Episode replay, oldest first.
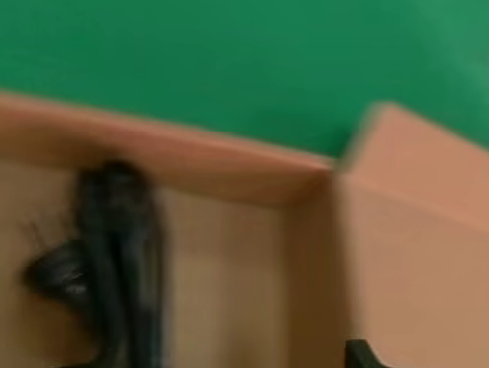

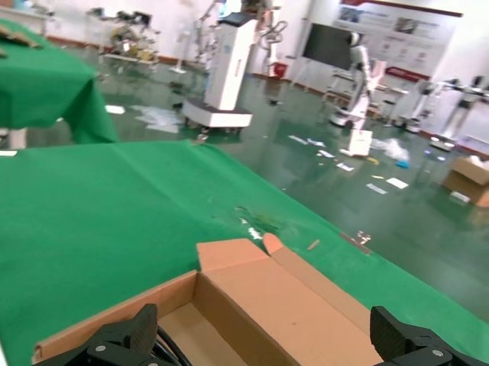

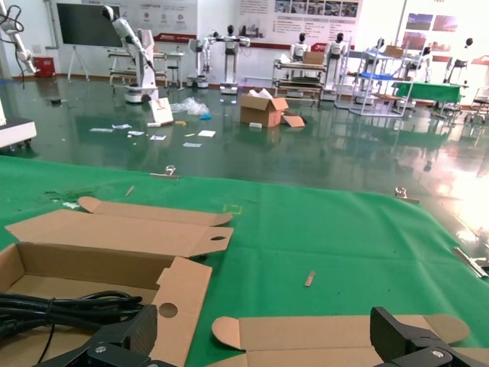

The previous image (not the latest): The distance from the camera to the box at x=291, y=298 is 16.5 in.
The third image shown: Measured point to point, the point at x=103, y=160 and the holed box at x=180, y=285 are 109.5 in apart.
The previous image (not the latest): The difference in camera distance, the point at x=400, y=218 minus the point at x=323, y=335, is 93.5 in.
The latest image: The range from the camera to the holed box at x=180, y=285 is 13.4 in.
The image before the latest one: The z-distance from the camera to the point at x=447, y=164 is 183.3 in.
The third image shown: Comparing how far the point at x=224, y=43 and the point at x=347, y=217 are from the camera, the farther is the point at x=224, y=43.
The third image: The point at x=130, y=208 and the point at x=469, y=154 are 171.0 in apart.
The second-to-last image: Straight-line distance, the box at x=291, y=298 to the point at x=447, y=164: 207.5 in.
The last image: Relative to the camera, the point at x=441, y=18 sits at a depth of 196.8 in.
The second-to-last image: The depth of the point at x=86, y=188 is 21.2 in.
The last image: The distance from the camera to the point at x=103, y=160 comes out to 110.1 in.
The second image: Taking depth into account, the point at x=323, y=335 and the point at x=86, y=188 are 18.0 in apart.
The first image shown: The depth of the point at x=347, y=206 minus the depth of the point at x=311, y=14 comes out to -4.1 in.
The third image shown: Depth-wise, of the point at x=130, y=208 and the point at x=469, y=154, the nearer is the point at x=130, y=208.
